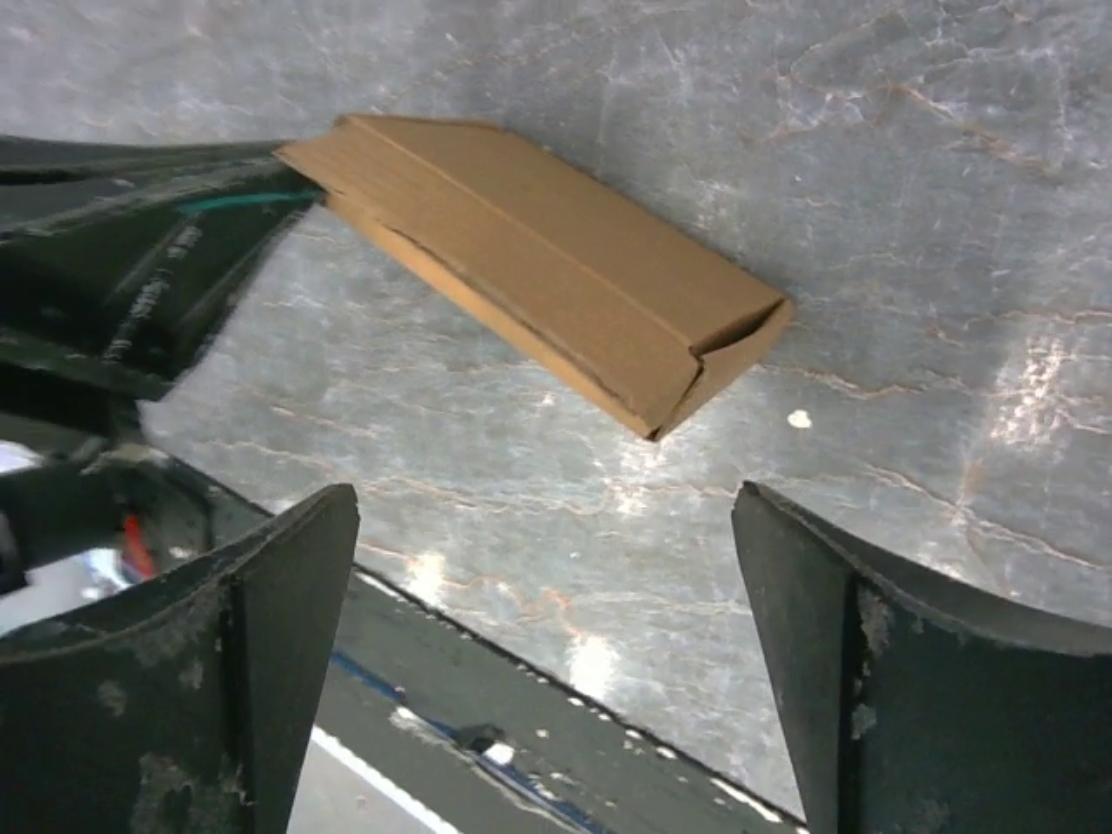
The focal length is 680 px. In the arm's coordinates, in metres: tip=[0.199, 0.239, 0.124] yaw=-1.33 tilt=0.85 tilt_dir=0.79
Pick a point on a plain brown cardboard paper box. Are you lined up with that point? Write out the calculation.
Plain brown cardboard paper box: at (628, 308)
Going straight down, the gripper lands at: (704, 415)
Error right in the picture ≈ 0.001 m
Error up in the picture ≈ 0.040 m
Picture right, in the arm's axes = (cos(yaw), sin(yaw)) = (cos(-1.33), sin(-1.33)) = (0.238, -0.971)
Picture up, in the arm's axes = (-sin(yaw), cos(yaw)) = (0.971, 0.238)
Move = error right × picture right + error up × picture up = 0.001 × (0.238, -0.971) + 0.040 × (0.971, 0.238) = (0.039, 0.009) m
New position = tip + move = (0.199, 0.239) + (0.039, 0.009) = (0.238, 0.248) m
Distance to move = √(0.039² + 0.009²) = 0.040 m
Lined up (within 0.02 m)? 0.040 ≥ 0.02, so no
